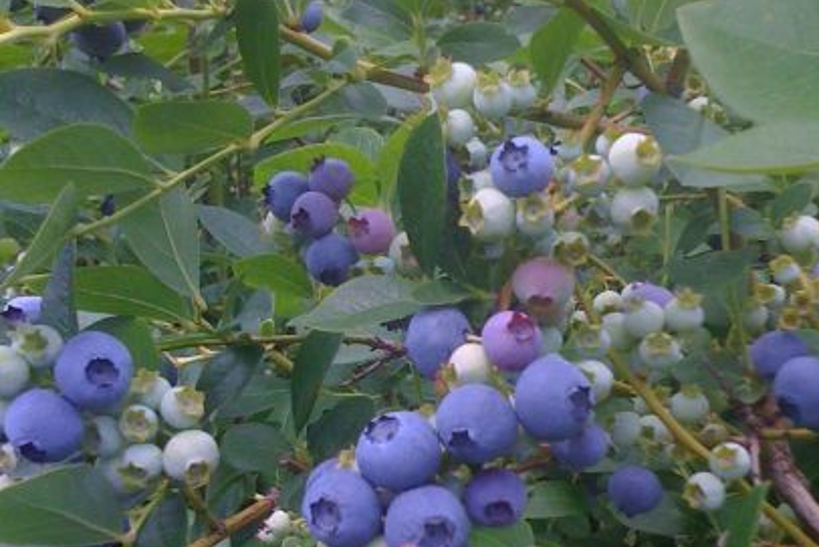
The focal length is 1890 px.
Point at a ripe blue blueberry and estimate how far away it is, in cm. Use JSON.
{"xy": [341, 507], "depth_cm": 34.4}
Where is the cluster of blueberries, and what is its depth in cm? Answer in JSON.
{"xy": [323, 219], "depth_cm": 45.6}
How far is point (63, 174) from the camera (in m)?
0.441
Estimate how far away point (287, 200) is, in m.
0.467
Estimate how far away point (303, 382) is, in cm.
44.0
